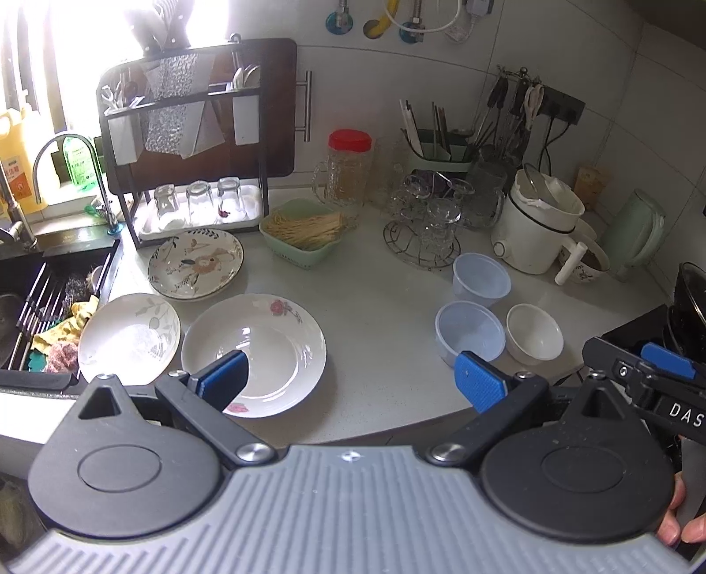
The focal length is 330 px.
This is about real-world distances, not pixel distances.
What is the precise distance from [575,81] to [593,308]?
0.683 meters

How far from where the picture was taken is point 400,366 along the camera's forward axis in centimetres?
48.3

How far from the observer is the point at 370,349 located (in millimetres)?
498

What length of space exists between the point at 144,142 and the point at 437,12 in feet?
2.134

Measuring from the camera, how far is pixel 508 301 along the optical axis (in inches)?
24.00

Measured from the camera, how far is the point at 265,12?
475 millimetres

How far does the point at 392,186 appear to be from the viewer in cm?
69.7

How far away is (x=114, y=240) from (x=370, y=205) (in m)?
0.612

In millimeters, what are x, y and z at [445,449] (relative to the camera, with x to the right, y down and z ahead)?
(20, 36, 61)

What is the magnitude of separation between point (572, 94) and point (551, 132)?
0.154 meters

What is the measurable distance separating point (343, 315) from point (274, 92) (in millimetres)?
450

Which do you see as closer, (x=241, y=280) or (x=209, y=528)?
(x=209, y=528)

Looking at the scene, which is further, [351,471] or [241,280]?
[241,280]

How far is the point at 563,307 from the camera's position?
616mm

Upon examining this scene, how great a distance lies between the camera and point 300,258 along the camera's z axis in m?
0.567

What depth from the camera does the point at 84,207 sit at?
25.19 inches

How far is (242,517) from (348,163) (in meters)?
0.655

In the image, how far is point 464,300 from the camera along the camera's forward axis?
584mm

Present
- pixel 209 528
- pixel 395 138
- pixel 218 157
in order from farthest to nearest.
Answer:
pixel 395 138
pixel 218 157
pixel 209 528

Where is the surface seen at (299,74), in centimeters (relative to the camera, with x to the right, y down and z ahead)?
(-10.8, -41.7, 58.1)

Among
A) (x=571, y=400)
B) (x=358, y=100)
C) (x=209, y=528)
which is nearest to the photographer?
(x=209, y=528)

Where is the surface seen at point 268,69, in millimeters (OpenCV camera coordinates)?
(-165, -407, 537)
